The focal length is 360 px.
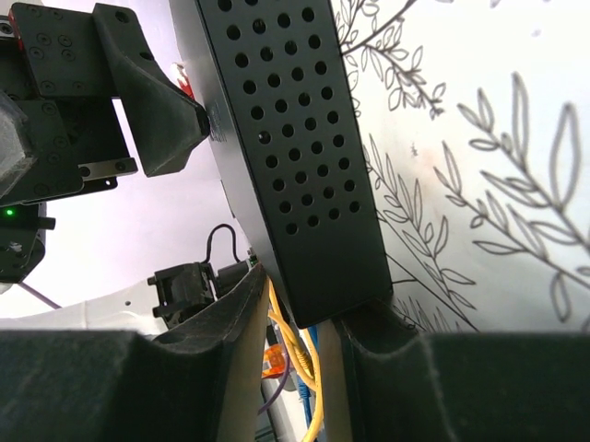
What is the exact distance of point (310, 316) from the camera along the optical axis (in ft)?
0.280

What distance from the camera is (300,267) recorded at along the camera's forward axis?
82 mm

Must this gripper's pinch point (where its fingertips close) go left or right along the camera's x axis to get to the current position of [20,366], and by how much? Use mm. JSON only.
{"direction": "left", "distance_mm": 23}

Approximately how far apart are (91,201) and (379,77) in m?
0.749

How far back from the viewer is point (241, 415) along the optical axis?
79 millimetres

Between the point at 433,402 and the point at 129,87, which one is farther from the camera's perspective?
the point at 129,87

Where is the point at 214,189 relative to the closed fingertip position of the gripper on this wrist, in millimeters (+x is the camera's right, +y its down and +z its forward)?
(-167, -94, 606)

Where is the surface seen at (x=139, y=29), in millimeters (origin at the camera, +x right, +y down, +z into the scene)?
(-92, -115, 211)

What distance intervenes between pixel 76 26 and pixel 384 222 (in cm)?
21.8

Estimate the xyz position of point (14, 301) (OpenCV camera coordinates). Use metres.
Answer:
(-0.546, 0.149, 0.695)

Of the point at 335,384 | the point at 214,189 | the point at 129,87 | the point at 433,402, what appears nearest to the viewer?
the point at 433,402

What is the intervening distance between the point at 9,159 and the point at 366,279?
0.382 feet

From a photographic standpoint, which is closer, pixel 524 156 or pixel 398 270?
pixel 524 156

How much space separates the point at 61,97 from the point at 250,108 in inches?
6.83

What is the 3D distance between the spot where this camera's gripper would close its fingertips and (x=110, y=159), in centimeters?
13.9

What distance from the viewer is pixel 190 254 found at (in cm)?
80.5

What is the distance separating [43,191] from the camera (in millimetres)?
180

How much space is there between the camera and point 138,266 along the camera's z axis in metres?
0.777

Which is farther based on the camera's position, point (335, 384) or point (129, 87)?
point (129, 87)

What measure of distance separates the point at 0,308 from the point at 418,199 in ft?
2.869

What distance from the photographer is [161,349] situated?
4.1cm

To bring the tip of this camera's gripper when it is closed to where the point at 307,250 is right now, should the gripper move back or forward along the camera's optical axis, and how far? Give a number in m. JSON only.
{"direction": "back", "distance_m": 0.068}

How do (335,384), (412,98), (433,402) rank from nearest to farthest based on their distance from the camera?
(433,402), (412,98), (335,384)

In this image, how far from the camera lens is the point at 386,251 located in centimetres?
8.5

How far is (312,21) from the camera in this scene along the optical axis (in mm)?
71

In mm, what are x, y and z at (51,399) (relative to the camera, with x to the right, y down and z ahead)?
(-21, 15, 30)
